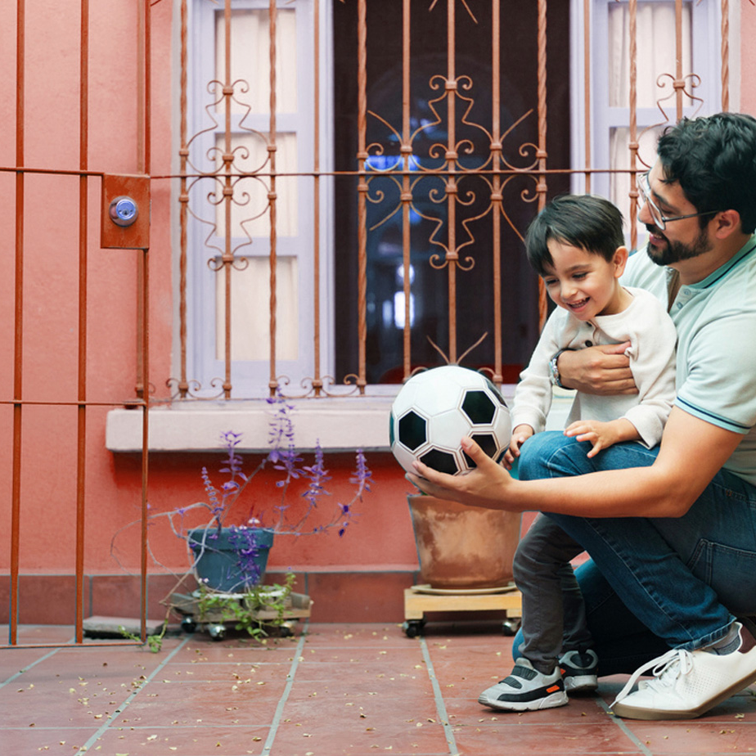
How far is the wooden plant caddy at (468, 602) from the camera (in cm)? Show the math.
Endpoints: (404, 610), (521, 608)
Physical span ~ 36.8 cm
Span in the image = sqrt((521 - 404)**2 + (610 - 608)**2) = 117 px
Focal length ~ 1020 px
Distance = focal length * physical span / span in the image = 1020 * 36.8 / 117 = 320.8 cm
